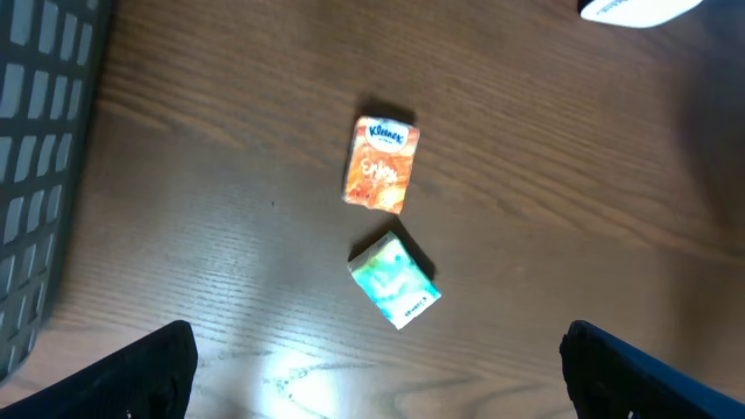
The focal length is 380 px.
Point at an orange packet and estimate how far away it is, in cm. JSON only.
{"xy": [387, 139], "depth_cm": 31.1}
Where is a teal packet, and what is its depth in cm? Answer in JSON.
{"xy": [394, 283], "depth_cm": 33.3}
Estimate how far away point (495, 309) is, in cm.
39.6
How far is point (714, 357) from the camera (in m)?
0.469
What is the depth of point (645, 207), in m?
0.410
